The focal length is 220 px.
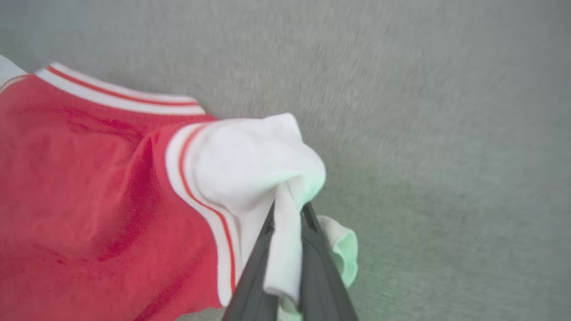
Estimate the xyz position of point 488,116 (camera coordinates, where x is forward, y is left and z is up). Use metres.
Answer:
(0.144, -0.138, 0.029)

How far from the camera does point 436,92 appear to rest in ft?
0.495

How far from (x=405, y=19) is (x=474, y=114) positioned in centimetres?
8.9

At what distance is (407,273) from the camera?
133 millimetres

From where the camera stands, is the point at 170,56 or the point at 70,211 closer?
the point at 70,211

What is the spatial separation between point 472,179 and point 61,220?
27.4 centimetres

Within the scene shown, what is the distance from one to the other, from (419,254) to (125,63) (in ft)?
0.907

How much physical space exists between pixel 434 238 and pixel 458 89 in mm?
103

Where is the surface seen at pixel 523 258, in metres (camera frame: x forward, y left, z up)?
(0.125, -0.146, -0.060)

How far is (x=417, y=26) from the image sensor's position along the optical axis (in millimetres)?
165

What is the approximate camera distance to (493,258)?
0.128 metres

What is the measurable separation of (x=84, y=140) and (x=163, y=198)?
0.077m

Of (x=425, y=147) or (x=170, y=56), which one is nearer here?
(x=425, y=147)

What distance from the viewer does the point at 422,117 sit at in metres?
0.149

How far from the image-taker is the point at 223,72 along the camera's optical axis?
0.176 m

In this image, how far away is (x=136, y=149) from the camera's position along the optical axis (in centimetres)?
14.7

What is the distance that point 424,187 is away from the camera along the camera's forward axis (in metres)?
0.140

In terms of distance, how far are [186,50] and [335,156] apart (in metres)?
0.154

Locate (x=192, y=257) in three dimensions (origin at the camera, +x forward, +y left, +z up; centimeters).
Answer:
(13.5, 5.6, -6.0)

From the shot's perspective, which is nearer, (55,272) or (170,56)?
(55,272)

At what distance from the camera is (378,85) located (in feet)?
0.515
